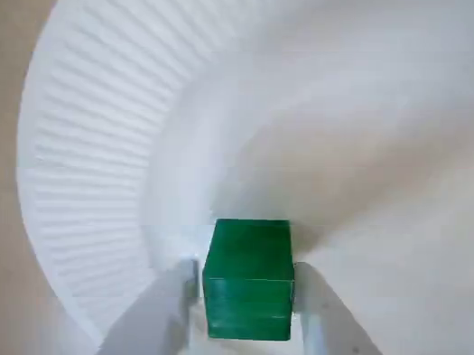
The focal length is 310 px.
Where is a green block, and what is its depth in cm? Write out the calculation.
Position in the image: (249, 269)
Edges: (203, 280), (293, 280)
Apparent size = 293 - 203 = 90 px
Actual size ≈ 2.1 cm
Distance = focal length · actual size / apparent size = 310 · 2.1 / 90 = 7.2 cm
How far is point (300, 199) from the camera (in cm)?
8.8
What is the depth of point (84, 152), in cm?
8.1
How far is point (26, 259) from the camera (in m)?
0.10
